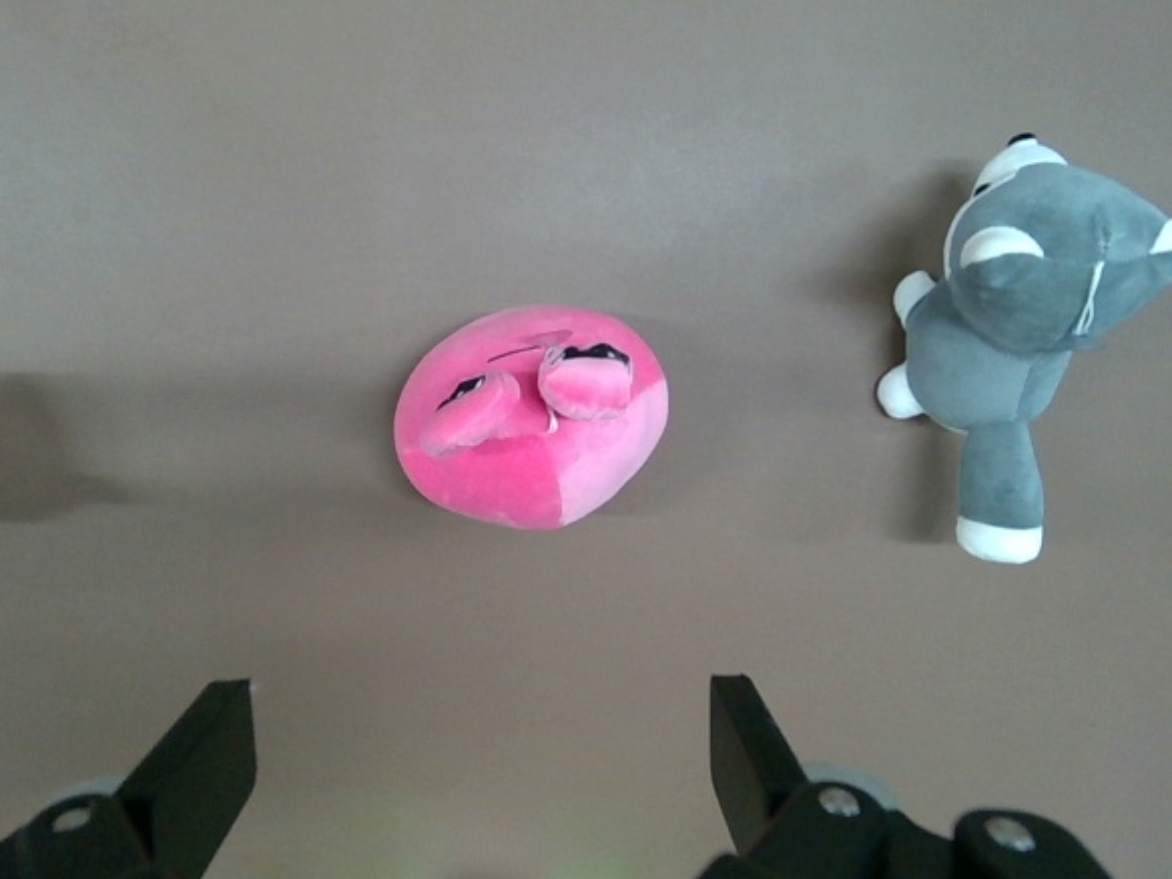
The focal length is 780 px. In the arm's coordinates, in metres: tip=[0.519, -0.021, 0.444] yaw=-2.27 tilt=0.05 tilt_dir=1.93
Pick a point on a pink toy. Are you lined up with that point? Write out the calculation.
Pink toy: at (532, 414)
Going straight down, the gripper lands at: (522, 431)
Gap right in the image ≈ 0.006 m
Gap up in the image ≈ 0.010 m
Image right, in the arm's axes = (cos(yaw), sin(yaw)) = (cos(-2.27), sin(-2.27)) = (-0.644, -0.765)
Image up, in the arm's axes = (-sin(yaw), cos(yaw)) = (0.765, -0.644)
Move = gap right × image right + gap up × image up = 0.006 × (-0.644, -0.765) + 0.010 × (0.765, -0.644) = (0.004, -0.011) m
Target = tip + move = (0.519, -0.021) + (0.004, -0.011) = (0.523, -0.032) m
Distance to move = √(0.004² + (-0.011)²) = 0.012 m
Lined up (within 0.02 m)? 0.012 < 0.02, so yes
